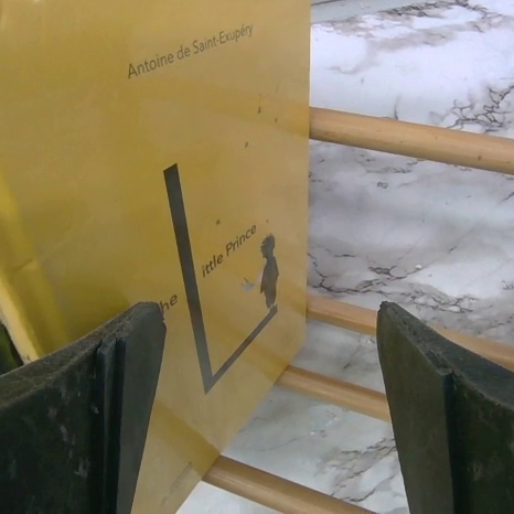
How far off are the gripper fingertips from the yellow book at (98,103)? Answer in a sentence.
The fingertips are 0.08 m from the yellow book at (98,103).
